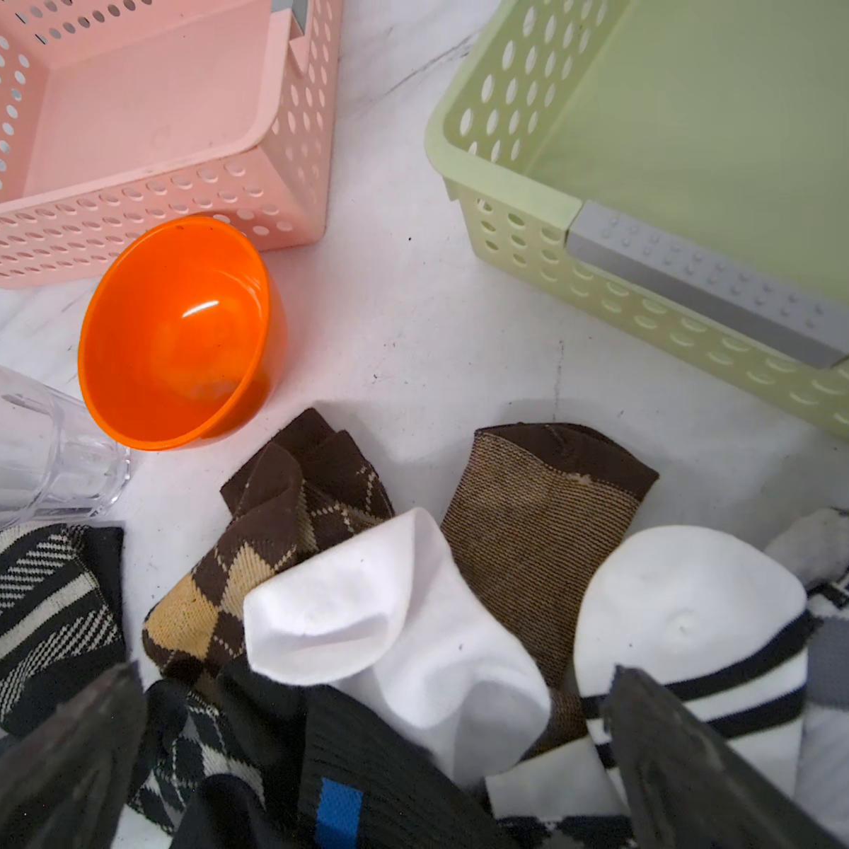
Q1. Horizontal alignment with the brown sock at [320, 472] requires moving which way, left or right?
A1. left

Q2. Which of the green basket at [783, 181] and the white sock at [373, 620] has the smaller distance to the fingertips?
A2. the white sock

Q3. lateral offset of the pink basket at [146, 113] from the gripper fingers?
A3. left 173 mm

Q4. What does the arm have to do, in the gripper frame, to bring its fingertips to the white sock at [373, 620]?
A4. left 2 mm; down 51 mm; forward 64 mm

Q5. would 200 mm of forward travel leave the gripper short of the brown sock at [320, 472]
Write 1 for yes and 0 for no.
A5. 0

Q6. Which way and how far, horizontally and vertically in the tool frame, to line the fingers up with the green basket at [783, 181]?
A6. right 176 mm; up 84 mm

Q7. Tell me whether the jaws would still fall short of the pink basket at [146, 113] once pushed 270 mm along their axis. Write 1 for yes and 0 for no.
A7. 1

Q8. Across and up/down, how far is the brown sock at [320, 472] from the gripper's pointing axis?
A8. left 28 mm; down 35 mm

